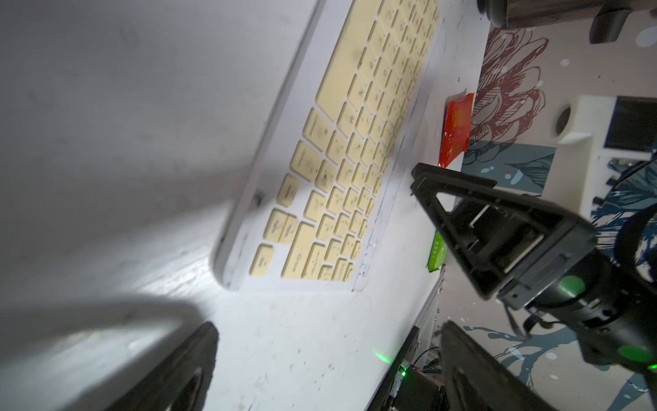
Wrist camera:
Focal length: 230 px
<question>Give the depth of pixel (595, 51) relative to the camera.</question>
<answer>0.362 meters.</answer>
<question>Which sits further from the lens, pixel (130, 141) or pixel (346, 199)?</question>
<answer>Pixel (346, 199).</answer>
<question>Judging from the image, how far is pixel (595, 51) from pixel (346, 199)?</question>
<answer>0.508 meters.</answer>
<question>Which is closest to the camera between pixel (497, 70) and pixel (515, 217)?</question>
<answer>Pixel (515, 217).</answer>
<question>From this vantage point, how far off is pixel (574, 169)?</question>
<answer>0.163 meters.</answer>
